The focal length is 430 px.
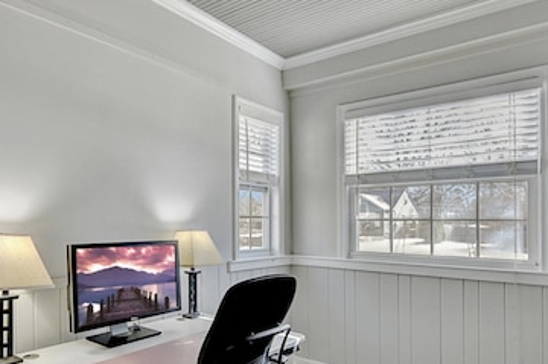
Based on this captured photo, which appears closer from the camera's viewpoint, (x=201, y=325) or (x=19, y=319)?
(x=19, y=319)

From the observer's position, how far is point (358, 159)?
12.2ft

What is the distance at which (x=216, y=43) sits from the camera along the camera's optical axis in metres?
3.30

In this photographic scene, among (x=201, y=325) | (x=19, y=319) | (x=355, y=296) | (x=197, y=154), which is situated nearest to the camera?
(x=19, y=319)

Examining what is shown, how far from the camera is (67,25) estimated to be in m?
2.19

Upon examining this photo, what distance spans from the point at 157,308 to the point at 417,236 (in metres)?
2.10

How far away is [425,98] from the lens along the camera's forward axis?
11.4ft

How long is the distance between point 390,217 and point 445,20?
1417mm

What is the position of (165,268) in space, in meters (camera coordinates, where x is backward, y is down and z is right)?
(-2.24, 0.47, -0.59)

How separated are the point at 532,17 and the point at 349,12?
108 centimetres

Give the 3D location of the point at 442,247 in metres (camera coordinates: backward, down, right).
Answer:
(-3.34, 0.49, 1.17)

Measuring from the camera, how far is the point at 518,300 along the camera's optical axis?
3.05 meters

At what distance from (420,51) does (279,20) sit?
103 centimetres

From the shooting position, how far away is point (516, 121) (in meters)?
3.16

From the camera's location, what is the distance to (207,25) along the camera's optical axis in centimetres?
318

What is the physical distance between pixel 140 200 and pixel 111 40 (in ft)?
3.05

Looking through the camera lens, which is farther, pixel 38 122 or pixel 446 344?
pixel 446 344

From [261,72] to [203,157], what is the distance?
1088 millimetres

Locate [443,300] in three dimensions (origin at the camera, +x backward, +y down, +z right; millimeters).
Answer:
(-3267, 858, 1172)

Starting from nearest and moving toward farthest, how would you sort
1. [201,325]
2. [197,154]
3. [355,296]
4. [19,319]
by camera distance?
[19,319] < [201,325] < [197,154] < [355,296]

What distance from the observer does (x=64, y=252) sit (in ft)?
6.82

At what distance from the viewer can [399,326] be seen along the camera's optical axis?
11.1 ft

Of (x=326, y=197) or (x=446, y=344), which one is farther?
(x=326, y=197)
